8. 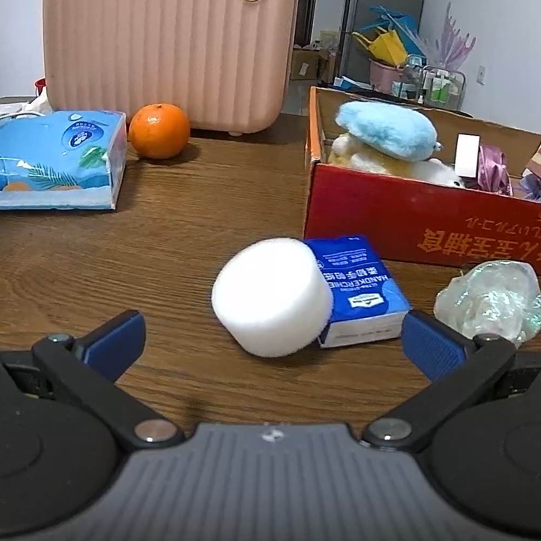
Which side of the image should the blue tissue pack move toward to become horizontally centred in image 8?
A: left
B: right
A
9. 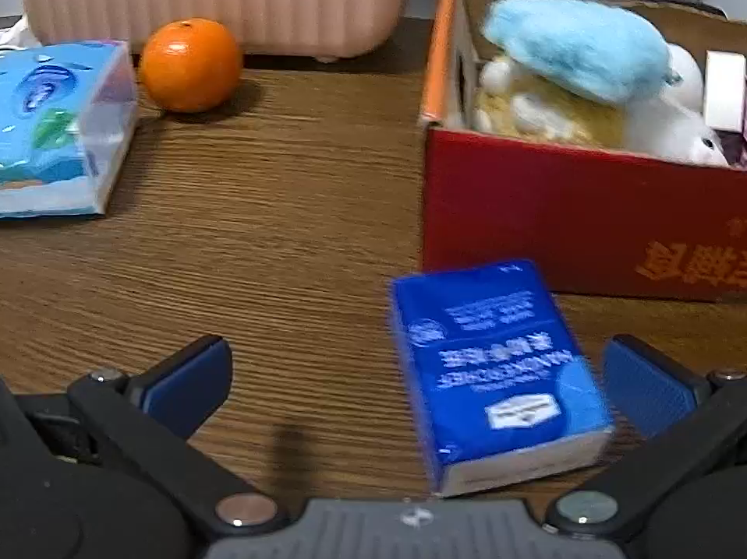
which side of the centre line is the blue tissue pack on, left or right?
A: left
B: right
B
